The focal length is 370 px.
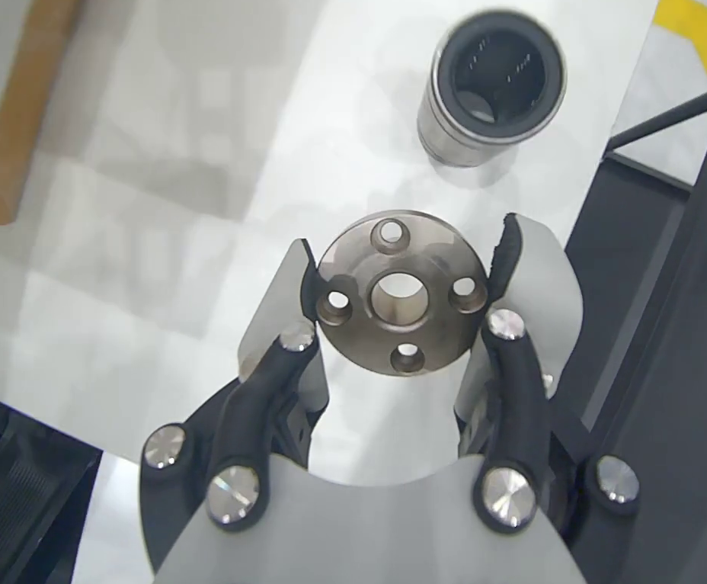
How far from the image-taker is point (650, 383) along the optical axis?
1.300 feet

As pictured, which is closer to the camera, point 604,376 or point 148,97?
point 148,97

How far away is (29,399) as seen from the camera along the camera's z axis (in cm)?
25.5

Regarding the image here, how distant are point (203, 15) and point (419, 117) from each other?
13.8 cm

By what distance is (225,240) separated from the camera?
219 millimetres

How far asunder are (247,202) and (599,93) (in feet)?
0.693

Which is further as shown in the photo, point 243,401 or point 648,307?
point 648,307

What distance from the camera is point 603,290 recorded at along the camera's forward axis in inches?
29.22

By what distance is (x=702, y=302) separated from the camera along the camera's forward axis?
37.6 centimetres

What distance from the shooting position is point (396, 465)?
237 mm

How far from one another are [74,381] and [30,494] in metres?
0.552

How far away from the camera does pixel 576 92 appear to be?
17.5cm

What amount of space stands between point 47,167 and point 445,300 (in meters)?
0.255

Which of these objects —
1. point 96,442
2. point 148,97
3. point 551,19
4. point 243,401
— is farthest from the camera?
point 96,442

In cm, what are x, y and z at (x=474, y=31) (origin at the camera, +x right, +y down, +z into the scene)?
(4.4, -9.8, 12.0)

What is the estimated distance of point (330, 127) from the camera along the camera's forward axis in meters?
0.197

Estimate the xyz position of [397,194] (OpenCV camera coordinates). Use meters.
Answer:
(0.024, -0.055, 0.201)

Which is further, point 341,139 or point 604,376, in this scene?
point 604,376

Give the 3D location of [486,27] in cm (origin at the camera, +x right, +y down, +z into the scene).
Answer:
(4.9, -9.9, 11.8)

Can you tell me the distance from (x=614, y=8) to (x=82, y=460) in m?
0.861

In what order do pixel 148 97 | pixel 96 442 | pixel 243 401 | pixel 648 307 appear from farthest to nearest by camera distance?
pixel 648 307 > pixel 96 442 > pixel 148 97 > pixel 243 401

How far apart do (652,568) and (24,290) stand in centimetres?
72.5

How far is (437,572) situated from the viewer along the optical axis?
5.4 cm
